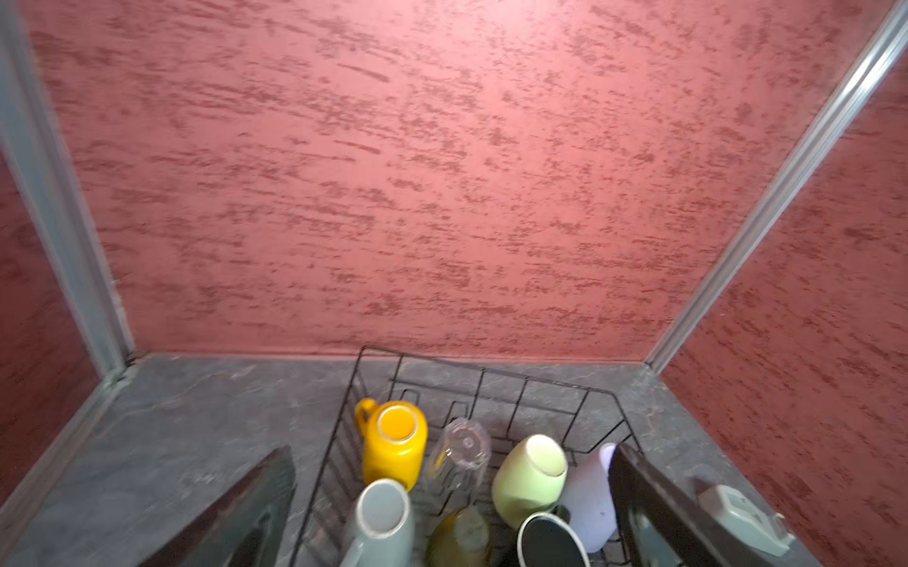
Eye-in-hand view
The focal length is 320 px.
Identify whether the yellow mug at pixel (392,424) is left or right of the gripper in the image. left
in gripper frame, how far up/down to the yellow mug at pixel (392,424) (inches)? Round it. down: 10 in
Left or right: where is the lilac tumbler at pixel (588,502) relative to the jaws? right
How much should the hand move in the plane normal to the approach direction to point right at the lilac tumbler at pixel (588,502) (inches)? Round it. right: 7 in, then down: 14 in
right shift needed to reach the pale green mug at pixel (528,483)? yes
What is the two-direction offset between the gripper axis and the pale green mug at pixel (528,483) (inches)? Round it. right: 4 in, then down: 12 in
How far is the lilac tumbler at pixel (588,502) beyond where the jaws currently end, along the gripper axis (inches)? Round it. approximately 7 in
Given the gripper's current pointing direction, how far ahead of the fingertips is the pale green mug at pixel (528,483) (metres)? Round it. approximately 0.19 m
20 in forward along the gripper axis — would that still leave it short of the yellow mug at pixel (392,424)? no
